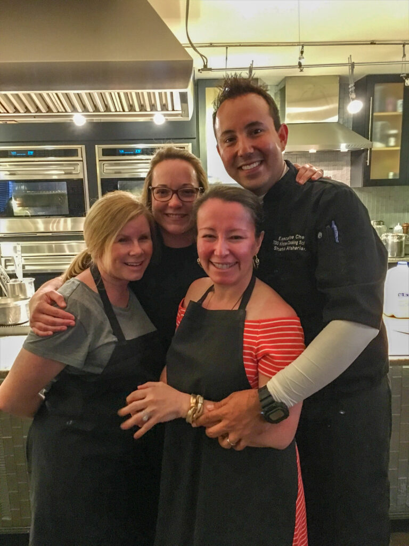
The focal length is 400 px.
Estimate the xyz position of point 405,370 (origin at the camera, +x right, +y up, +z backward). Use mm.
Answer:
(832, -406, -1640)

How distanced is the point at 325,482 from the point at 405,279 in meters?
1.24

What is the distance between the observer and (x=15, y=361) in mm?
1064

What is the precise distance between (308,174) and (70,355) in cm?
85

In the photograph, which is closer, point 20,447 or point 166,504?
point 166,504

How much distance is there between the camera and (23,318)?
205 centimetres

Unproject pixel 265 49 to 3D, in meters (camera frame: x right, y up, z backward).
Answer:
(0.49, 1.79, -3.17)

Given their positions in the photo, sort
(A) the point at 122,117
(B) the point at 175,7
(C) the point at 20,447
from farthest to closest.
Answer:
(B) the point at 175,7 → (A) the point at 122,117 → (C) the point at 20,447

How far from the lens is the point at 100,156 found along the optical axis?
362 cm

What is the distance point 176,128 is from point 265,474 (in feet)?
10.6

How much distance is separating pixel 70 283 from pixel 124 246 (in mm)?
184

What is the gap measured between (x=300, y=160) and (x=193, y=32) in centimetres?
173

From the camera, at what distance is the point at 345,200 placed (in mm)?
1036

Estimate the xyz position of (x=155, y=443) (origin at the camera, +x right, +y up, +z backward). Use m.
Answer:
(-0.16, -0.54, -1.25)

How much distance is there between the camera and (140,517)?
124 cm

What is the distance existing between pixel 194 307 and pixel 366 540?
2.99ft

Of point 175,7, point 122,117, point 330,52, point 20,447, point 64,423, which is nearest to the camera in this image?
point 64,423

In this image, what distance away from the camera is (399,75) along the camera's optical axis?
12.5 feet

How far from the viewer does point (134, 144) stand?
362cm

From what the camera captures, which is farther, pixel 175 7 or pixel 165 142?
pixel 165 142

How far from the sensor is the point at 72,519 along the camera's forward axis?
1112mm

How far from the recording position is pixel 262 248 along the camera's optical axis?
3.85ft

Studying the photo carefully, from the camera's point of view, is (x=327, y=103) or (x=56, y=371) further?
(x=327, y=103)
